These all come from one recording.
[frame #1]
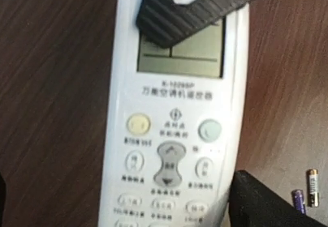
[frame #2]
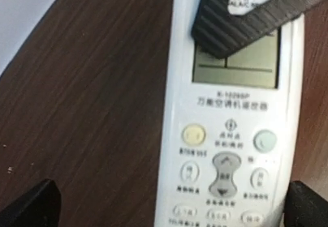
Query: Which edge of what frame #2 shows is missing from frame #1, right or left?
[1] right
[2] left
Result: 2
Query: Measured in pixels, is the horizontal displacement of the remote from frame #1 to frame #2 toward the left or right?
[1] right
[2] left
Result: 1
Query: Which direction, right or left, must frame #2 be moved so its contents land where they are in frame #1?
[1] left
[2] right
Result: 1
